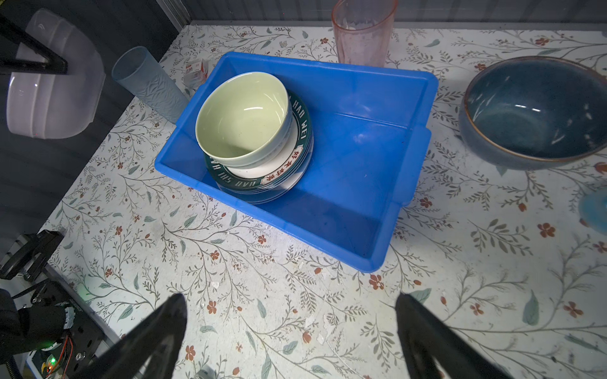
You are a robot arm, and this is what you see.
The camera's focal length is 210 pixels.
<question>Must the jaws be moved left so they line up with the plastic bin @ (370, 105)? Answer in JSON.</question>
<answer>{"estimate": false}</answer>
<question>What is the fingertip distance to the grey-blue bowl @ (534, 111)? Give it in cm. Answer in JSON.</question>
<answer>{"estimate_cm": 41.5}</answer>
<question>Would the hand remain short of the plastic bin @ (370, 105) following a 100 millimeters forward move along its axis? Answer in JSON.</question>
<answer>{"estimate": true}</answer>
